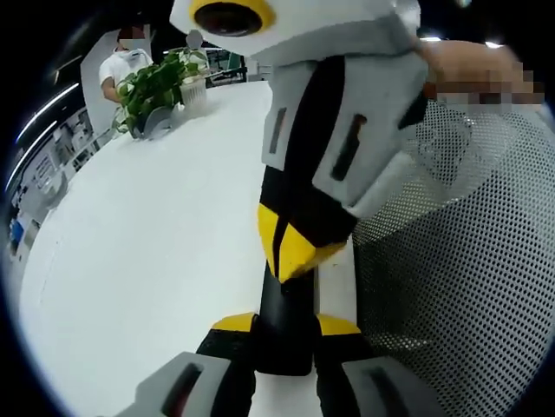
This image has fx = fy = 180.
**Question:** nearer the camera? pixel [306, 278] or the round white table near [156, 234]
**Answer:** pixel [306, 278]

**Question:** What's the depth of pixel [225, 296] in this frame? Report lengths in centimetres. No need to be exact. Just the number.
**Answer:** 14

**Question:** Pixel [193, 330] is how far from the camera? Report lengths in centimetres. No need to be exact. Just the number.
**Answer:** 11

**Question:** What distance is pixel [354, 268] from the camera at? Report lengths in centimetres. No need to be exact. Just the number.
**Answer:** 15

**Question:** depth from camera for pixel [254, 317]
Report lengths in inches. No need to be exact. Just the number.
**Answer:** 4

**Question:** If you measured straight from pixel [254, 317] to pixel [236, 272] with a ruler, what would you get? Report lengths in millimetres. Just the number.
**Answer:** 59

